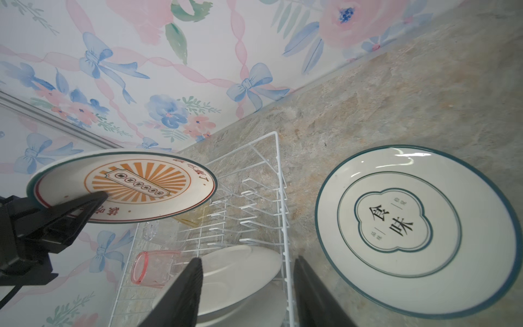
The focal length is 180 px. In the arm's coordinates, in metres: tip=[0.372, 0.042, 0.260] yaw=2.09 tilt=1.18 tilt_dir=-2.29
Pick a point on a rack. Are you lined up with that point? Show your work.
Rack: pixel (244, 214)
Going straight down, the gripper lands at: (348, 283)
Gap right in the picture ~ -0.195 m
Gap up in the picture ~ 0.138 m
Picture right, in the arm's axes = (cos(yaw), sin(yaw)) = (cos(2.09), sin(2.09)) = (-0.496, 0.868)
Picture up, in the arm's axes = (-sin(yaw), cos(yaw)) = (-0.868, -0.496)
Move = gap right * picture right + gap up * picture up = -0.195 * (-0.496, 0.868) + 0.138 * (-0.868, -0.496) = (-0.023, -0.238) m
New position = tip + move = (0.372, 0.042) + (-0.023, -0.238) = (0.349, -0.196) m
Length of the move = sqrt((-0.023)**2 + (-0.238)**2) = 0.239 m
Lined up (within 0.02 m)? 0.239 >= 0.02, so no
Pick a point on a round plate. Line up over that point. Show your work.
Round plate: pixel (418, 228)
Going straight down, the gripper lands at: (348, 283)
Gap right in the picture ~ 0.097 m
Gap up in the picture ~ 0.054 m
Picture right, in the arm's axes = (cos(yaw), sin(yaw)) = (cos(2.09), sin(2.09)) = (-0.496, 0.868)
Picture up, in the arm's axes = (-sin(yaw), cos(yaw)) = (-0.868, -0.496)
Move = gap right * picture right + gap up * picture up = 0.097 * (-0.496, 0.868) + 0.054 * (-0.868, -0.496) = (-0.095, 0.057) m
New position = tip + move = (0.372, 0.042) + (-0.095, 0.057) = (0.277, 0.099) m
Length of the move = sqrt((-0.095)**2 + 0.057**2) = 0.111 m
Lined up before moving (within 0.02 m)? 0.111 >= 0.02, so no
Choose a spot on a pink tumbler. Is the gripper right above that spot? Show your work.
Pink tumbler: pixel (153, 263)
Going straight down, the gripper lands at: (348, 283)
Gap right in the picture ~ -0.391 m
Gap up in the picture ~ 0.047 m
Picture right, in the arm's axes = (cos(yaw), sin(yaw)) = (cos(2.09), sin(2.09)) = (-0.496, 0.868)
Picture up, in the arm's axes = (-sin(yaw), cos(yaw)) = (-0.868, -0.496)
Move = gap right * picture right + gap up * picture up = -0.391 * (-0.496, 0.868) + 0.047 * (-0.868, -0.496) = (0.153, -0.363) m
New position = tip + move = (0.372, 0.042) + (0.153, -0.363) = (0.525, -0.321) m
Length of the move = sqrt(0.153**2 + (-0.363)**2) = 0.394 m
Lined up (within 0.02 m)? 0.394 >= 0.02, so no
